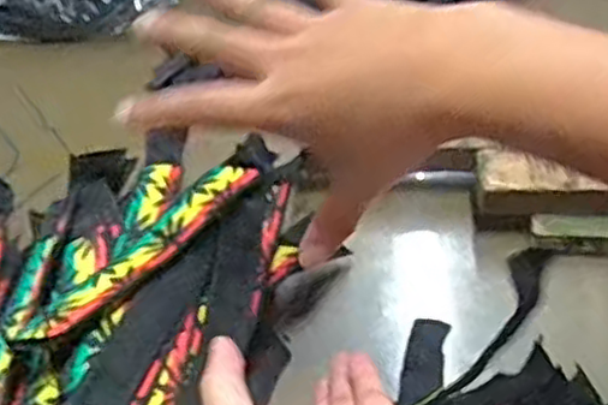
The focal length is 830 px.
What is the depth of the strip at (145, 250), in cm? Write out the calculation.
Edges: (30, 341), (265, 145)
Actual size: about 16.7 cm
Size in the image = sqrt((265 - 30)^2 + (341 - 145)^2) = 306 px
Depth = focal length * actual size / size in the image = 830 * 16.7 / 306 = 45.3 cm
